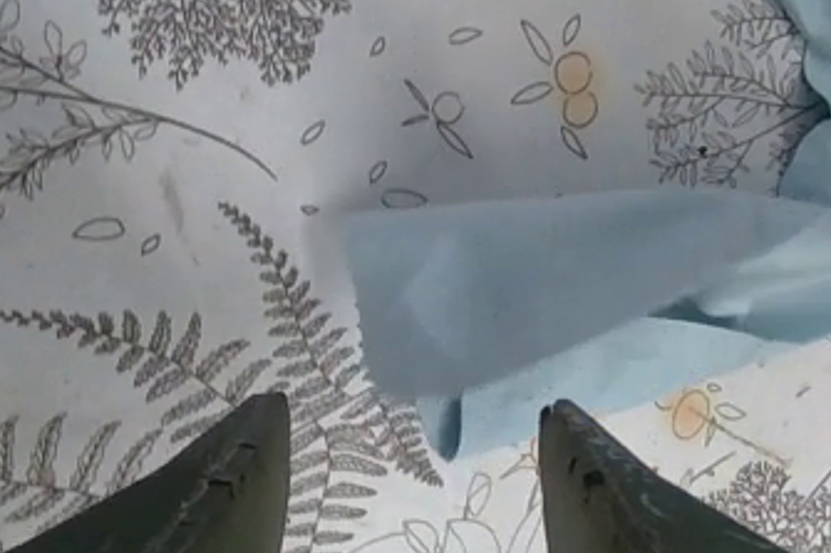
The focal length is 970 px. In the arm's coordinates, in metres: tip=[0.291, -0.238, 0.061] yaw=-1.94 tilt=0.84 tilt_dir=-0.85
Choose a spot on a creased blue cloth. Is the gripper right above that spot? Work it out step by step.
Creased blue cloth: at (608, 301)
Going straight down, the gripper lands at: (299, 359)
Offset right in the image: about 0.038 m
Offset up in the image: about 0.017 m
Image right, in the arm's axes = (cos(yaw), sin(yaw)) = (cos(-1.94), sin(-1.94)) = (-0.361, -0.933)
Image up, in the arm's axes = (-sin(yaw), cos(yaw)) = (0.933, -0.361)
Move = offset right * image right + offset up * image up = 0.038 * (-0.361, -0.933) + 0.017 * (0.933, -0.361) = (0.002, -0.042) m
Target = tip + move = (0.291, -0.238) + (0.002, -0.042) = (0.293, -0.280) m
Distance to move = sqrt(0.002^2 + (-0.042)^2) = 0.042 m
Lined up (within 0.02 m)? 0.042 >= 0.02, so no
